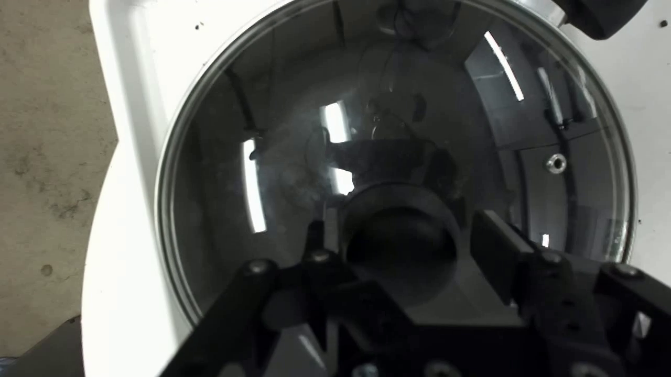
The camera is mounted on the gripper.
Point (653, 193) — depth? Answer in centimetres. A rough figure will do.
Its depth is about 31 cm.
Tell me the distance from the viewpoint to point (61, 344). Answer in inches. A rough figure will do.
I'd say 40 in.
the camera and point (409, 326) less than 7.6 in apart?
yep
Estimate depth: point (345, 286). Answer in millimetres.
The camera is 101 mm from point (345, 286).
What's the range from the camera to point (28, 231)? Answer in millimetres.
Depth: 1240 mm.
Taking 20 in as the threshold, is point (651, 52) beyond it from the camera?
nope
